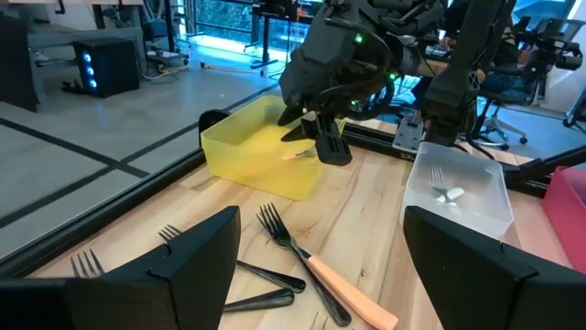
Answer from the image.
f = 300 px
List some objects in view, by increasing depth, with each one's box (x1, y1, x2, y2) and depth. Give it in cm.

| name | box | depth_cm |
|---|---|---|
| orange handled utensil | [257, 204, 398, 330] | 28.1 |
| black fork | [71, 249, 105, 279] | 30.2 |
| black fork | [256, 204, 352, 326] | 38.6 |
| clear plastic container | [400, 142, 514, 239] | 44.0 |
| yellow plastic bin | [201, 95, 324, 200] | 56.1 |

